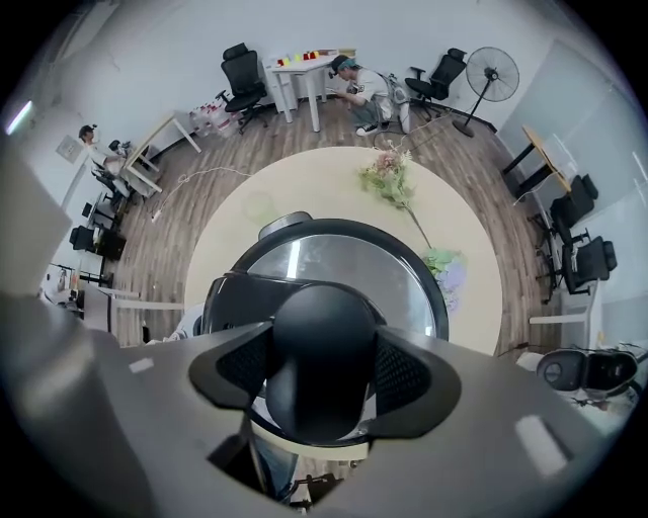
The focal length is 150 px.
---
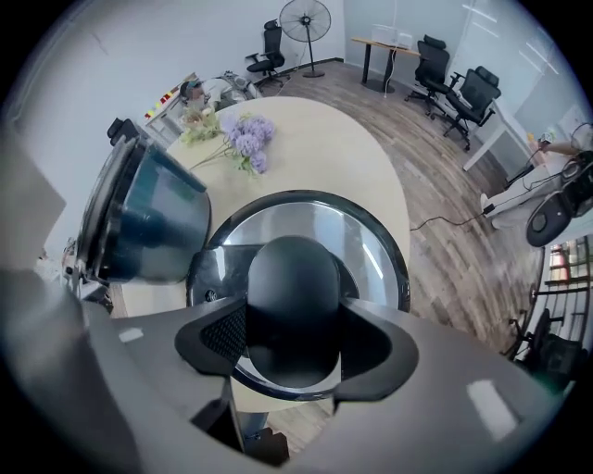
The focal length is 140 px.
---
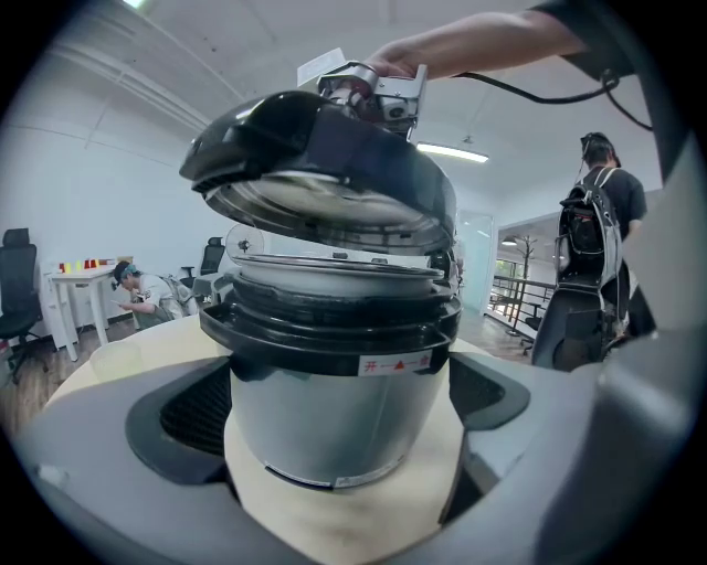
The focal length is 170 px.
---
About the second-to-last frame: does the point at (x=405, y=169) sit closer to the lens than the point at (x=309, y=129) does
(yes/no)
no
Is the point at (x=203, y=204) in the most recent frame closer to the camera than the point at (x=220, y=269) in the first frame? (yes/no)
no
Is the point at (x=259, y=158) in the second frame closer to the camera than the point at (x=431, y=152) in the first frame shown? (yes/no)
yes
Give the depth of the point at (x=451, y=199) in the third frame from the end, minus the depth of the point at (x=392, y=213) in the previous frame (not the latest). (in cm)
18 cm
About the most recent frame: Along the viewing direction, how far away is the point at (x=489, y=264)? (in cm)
328 cm
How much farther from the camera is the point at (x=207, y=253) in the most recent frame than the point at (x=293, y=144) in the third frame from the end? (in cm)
80 cm
